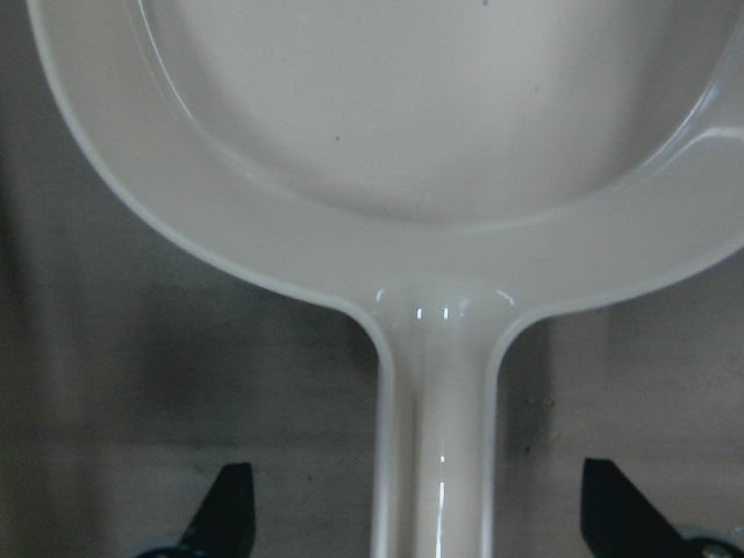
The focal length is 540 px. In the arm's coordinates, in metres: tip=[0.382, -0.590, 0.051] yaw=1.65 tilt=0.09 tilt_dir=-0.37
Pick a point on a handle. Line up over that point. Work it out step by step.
Handle: pixel (448, 336)
Where the gripper would land: (414, 477)
Error right in the image ≈ 0.009 m
Error up in the image ≈ 0.046 m
Image right, in the arm's axes = (cos(yaw), sin(yaw)) = (cos(1.65), sin(1.65)) = (-0.079, 0.997)
Image up, in the arm's axes = (-sin(yaw), cos(yaw)) = (-0.997, -0.079)
Move = error right × image right + error up × image up = 0.009 × (-0.079, 0.997) + 0.046 × (-0.997, -0.079) = (-0.047, 0.005) m
Goal = tip + move = (0.382, -0.590) + (-0.047, 0.005) = (0.335, -0.585) m
Distance to move = √((-0.047)² + 0.005²) = 0.047 m
Lined up already (within 0.02 m)? 0.047 ≥ 0.02, so no
